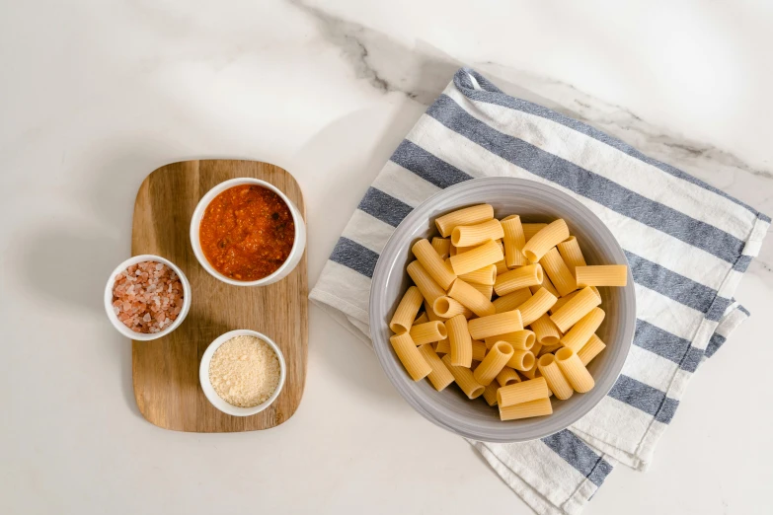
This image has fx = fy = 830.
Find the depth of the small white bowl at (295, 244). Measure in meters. 0.712 m
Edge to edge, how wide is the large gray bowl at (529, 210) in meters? 0.214 m
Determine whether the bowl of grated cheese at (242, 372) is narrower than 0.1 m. yes
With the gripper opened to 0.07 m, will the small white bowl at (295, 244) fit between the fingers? no
